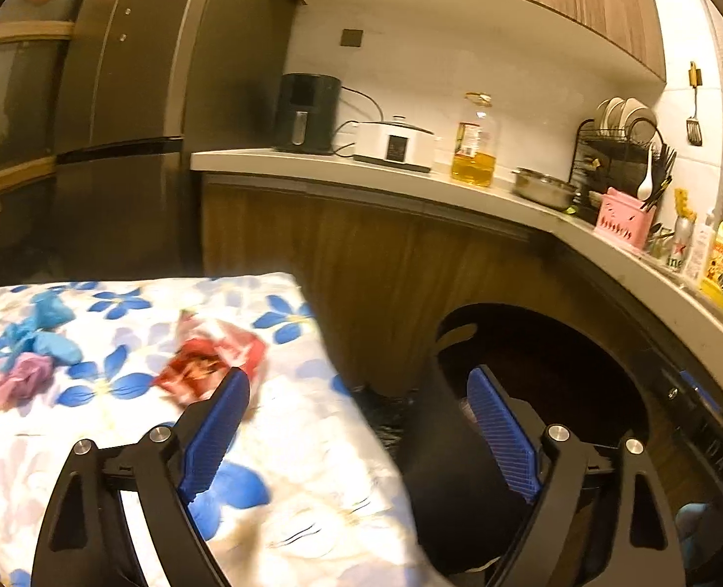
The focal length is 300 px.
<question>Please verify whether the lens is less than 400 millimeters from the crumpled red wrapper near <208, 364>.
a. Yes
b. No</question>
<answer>a. Yes</answer>
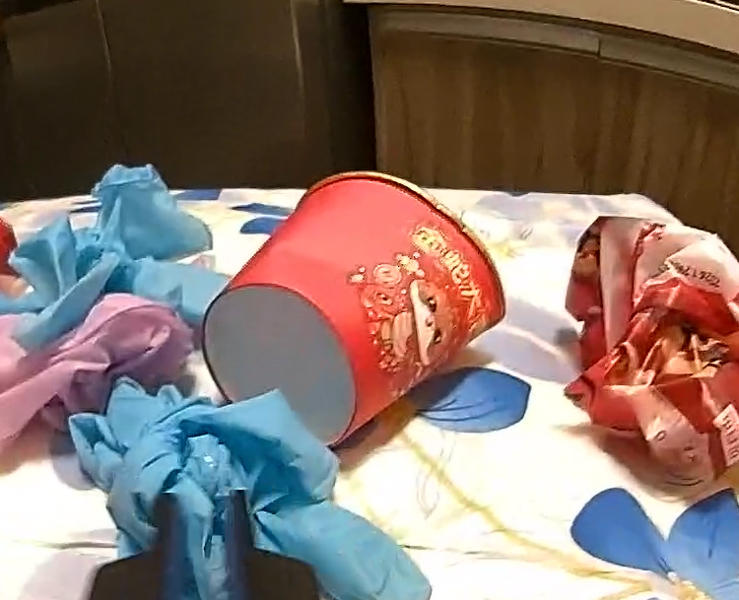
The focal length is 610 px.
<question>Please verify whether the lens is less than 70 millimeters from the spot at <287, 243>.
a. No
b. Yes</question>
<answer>a. No</answer>
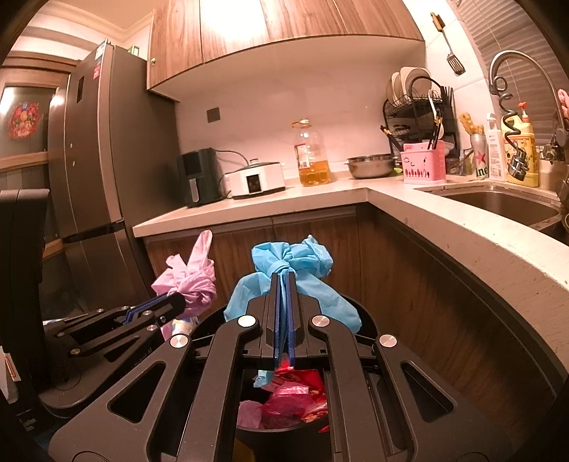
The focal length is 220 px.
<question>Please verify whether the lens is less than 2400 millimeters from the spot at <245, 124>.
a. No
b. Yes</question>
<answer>b. Yes</answer>
